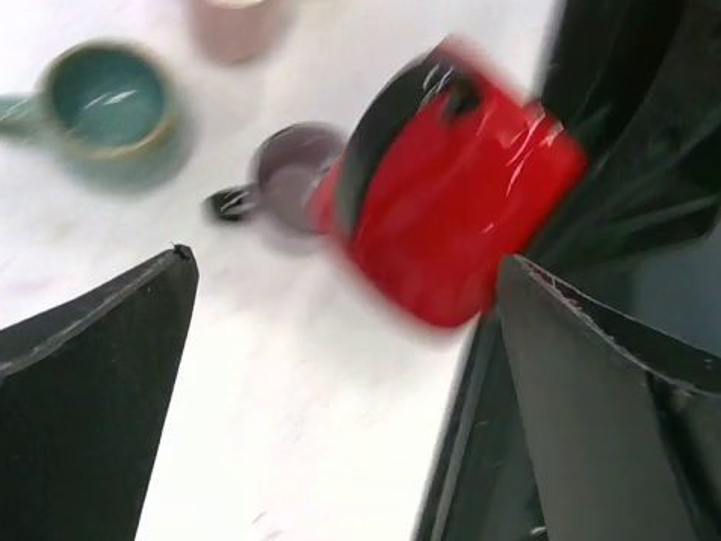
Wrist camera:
- Does nudging the black handle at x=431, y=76 toward the left edge of the picture mean closing in on the teal mug sideways?
= yes
- To move the teal mug away from the middle of the image, do I slide it left or right?
= left
- A rope from the camera is just long enough to reach the black handle. Would it reach the teal mug too?
= no
- Moving straight from the camera at a steady speed, which of the teal mug or the black handle would be reached sooner?
= the black handle
